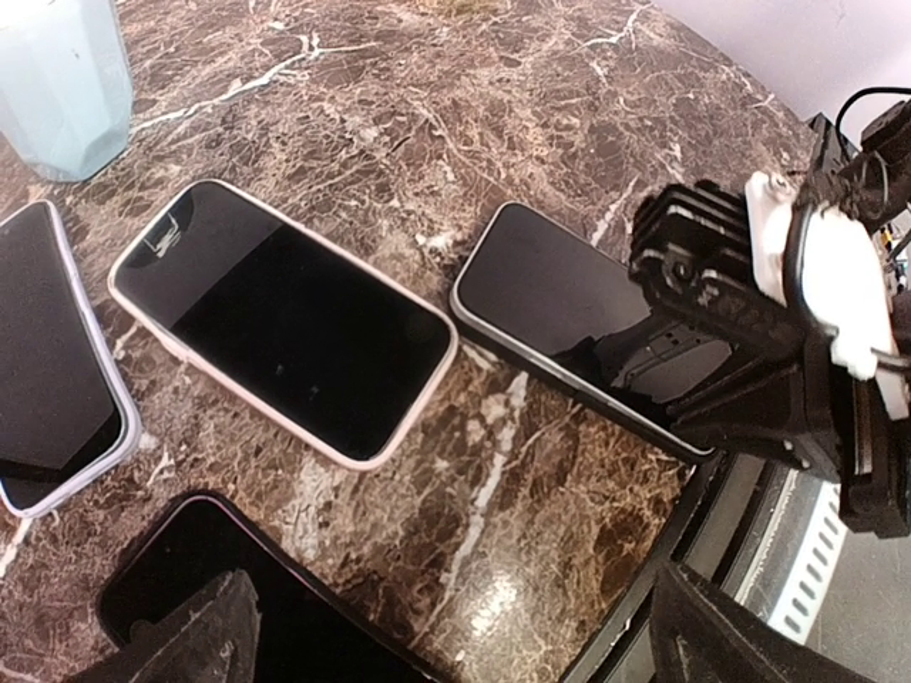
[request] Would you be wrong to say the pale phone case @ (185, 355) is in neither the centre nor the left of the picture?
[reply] Yes
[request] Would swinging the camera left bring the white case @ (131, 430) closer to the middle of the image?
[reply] Yes
